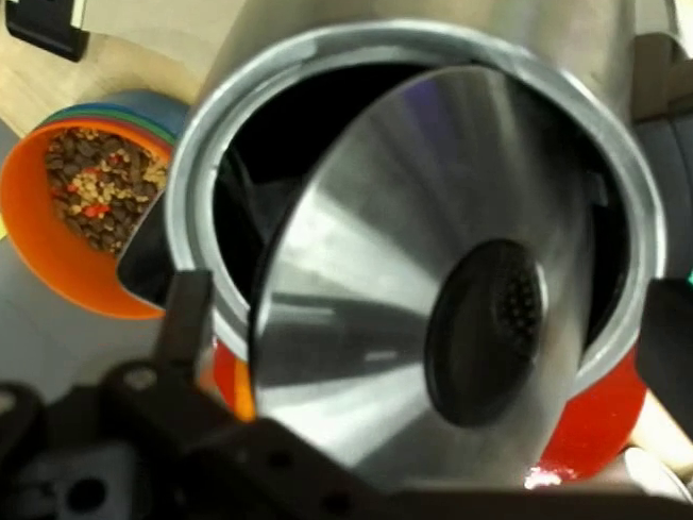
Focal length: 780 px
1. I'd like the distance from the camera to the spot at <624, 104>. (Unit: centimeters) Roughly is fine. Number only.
17
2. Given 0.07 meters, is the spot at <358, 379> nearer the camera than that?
no
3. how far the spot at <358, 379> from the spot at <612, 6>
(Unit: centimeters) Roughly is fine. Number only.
11
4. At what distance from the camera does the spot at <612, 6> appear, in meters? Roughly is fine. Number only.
0.19
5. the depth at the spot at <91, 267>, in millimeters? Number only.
445
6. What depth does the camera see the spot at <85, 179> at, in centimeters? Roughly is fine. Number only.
42
